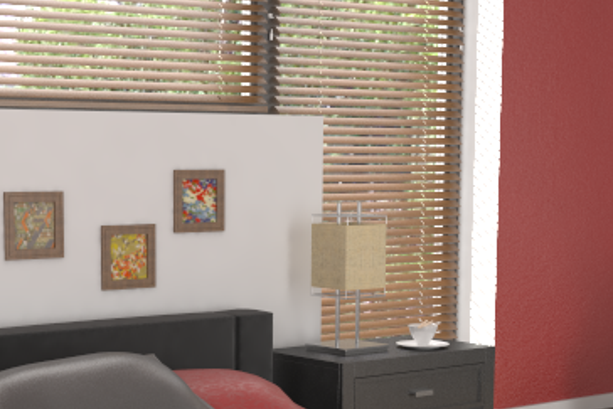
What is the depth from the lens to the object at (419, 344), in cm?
507.2
